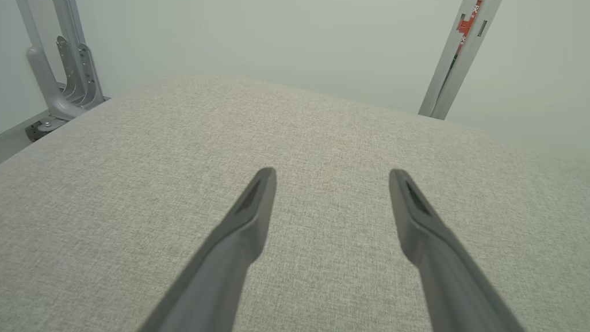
**delta depth the spot at 328,62 vs the spot at 112,154?**
Around 16.8 in

**delta depth the spot at 551,167 vs the spot at 351,271?**
Around 5.5 in

**delta depth the spot at 164,130 vs the spot at 351,215?**
Around 3.2 in

